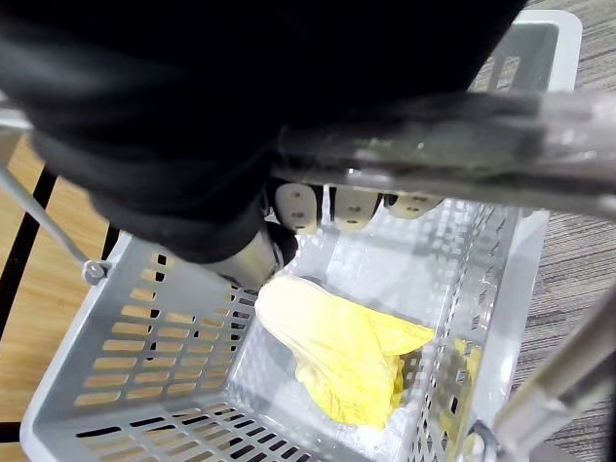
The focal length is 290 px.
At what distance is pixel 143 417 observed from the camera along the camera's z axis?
0.805 feet

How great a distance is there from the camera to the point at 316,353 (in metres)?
0.276

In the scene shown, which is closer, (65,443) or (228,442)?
(65,443)

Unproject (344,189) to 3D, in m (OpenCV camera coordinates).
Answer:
(0.011, -0.012, 0.086)

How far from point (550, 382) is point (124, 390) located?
0.294m

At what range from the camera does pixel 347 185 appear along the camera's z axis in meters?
0.066

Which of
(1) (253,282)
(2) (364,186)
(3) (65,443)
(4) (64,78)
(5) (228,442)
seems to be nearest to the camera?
(4) (64,78)

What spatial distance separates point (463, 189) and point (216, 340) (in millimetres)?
328

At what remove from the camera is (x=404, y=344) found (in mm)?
270

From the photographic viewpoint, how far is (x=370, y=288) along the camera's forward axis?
0.340 metres

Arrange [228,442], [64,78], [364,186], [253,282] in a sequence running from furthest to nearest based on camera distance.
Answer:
[228,442], [253,282], [364,186], [64,78]

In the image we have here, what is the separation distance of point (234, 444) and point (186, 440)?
46mm

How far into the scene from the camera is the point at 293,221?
9.9 centimetres

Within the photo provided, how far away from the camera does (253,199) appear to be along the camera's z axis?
0.231 feet

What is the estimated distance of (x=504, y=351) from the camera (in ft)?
0.387

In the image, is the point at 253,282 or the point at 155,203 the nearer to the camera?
the point at 155,203

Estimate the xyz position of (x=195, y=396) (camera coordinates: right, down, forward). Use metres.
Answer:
(-0.122, 0.180, 0.310)

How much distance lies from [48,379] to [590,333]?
301 mm

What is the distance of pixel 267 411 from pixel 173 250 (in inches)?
12.82

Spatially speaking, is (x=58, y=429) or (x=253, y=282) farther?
(x=58, y=429)

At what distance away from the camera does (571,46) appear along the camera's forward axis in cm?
16.5

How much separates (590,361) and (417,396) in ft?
0.860

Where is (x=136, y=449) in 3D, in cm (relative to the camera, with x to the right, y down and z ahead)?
(-12.8, 16.3, 20.9)
